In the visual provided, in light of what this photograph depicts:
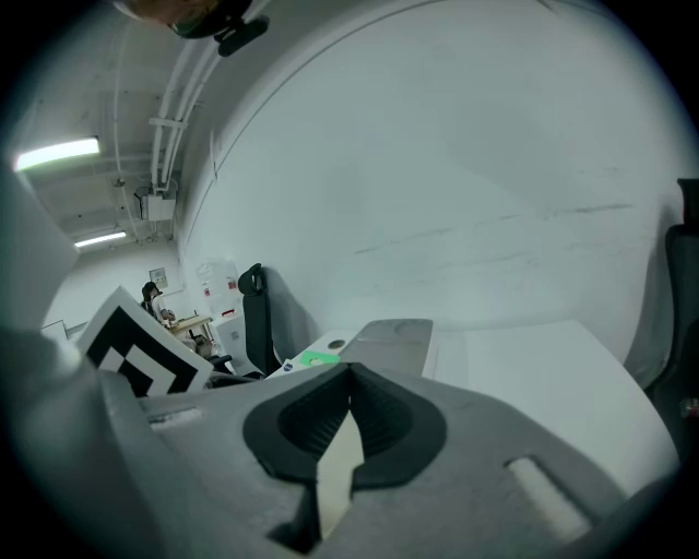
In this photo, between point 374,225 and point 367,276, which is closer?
point 374,225

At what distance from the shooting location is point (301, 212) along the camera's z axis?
2.264 ft

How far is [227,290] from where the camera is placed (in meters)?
1.138

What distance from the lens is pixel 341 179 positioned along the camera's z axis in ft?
1.841

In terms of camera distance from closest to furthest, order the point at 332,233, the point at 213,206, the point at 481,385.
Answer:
the point at 481,385
the point at 332,233
the point at 213,206

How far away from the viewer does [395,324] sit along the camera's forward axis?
443 mm

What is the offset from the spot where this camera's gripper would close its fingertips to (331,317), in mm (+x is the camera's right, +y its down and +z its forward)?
(-83, 121, 632)

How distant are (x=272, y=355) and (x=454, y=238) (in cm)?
95.5

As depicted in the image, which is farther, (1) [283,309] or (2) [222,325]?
(2) [222,325]

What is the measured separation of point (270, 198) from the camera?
2.571 feet

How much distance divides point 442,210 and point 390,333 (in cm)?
37.9

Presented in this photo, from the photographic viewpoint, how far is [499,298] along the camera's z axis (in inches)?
15.05

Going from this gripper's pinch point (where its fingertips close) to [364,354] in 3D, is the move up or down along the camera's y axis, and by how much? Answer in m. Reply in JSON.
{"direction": "down", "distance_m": 0.116}

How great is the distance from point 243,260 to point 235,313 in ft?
1.438

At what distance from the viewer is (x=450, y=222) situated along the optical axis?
419 millimetres

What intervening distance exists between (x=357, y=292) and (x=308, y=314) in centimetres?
33.1

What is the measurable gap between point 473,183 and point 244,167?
128.6 cm

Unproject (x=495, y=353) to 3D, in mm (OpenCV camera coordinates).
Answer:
(352, 181, 306)

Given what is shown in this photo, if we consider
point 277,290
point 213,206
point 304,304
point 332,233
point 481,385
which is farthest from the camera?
point 213,206

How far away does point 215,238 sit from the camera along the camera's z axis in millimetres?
1337

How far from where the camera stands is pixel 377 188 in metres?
0.505

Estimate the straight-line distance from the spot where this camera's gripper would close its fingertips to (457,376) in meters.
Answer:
0.350

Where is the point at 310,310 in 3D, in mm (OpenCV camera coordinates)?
(-202, 158, 802)

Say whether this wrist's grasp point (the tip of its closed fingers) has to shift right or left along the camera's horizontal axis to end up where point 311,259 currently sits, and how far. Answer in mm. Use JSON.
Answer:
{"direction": "left", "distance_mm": 169}

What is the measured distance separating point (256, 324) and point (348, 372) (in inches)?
36.73

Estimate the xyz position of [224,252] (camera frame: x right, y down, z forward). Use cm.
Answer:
(-114.0, -23.8, 125.9)

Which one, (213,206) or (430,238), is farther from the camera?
(213,206)
